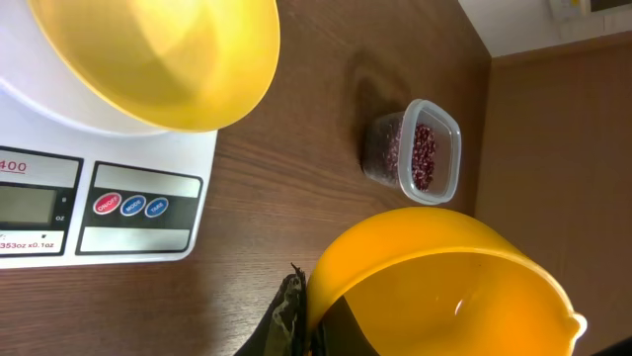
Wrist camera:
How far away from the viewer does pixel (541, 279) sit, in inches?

Around 3.8 inches.

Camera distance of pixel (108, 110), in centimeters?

That's 17.0 centimeters.

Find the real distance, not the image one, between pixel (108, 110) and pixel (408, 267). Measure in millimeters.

Just about 170 millimeters.

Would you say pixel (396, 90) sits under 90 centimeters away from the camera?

Yes.

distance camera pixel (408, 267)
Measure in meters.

0.118 meters.

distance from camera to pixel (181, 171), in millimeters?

About 219 millimeters.

